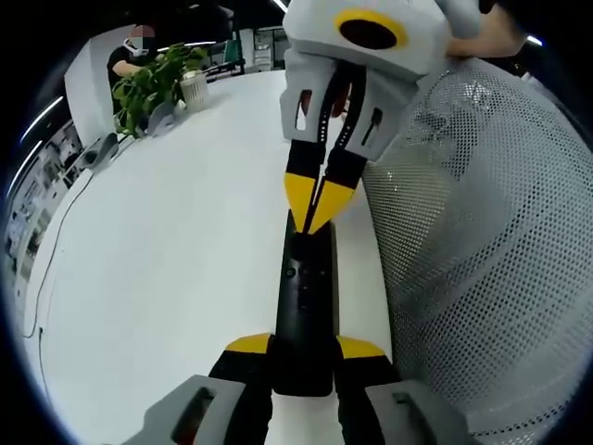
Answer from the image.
- dist the remote @ x=305, y=306 to the tabletop @ x=167, y=278: 14.4 centimeters
- lens-to-tabletop @ x=167, y=278 distance: 16.2 centimeters
- camera-to-surface at x=371, y=388 distance: 5.4 centimeters
- the surface at x=358, y=218/the surface at x=204, y=325 farther from lens: the surface at x=358, y=218
- the remote @ x=305, y=306 distance to camera: 14.1 centimeters
